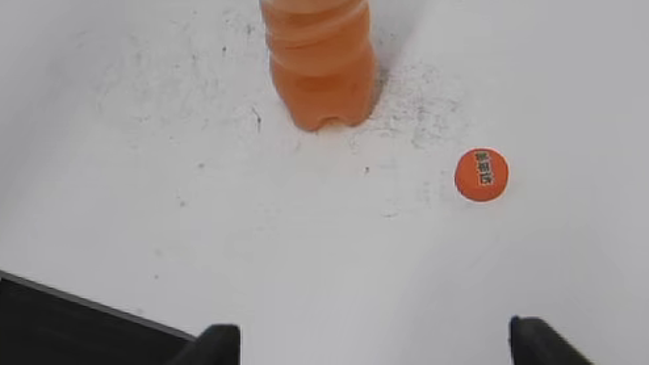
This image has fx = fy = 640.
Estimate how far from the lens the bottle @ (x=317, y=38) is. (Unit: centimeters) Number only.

31.1

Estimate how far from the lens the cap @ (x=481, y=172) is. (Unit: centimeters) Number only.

35.0

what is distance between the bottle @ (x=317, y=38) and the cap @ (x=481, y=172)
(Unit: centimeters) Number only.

11.1

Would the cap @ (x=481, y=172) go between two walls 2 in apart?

Yes

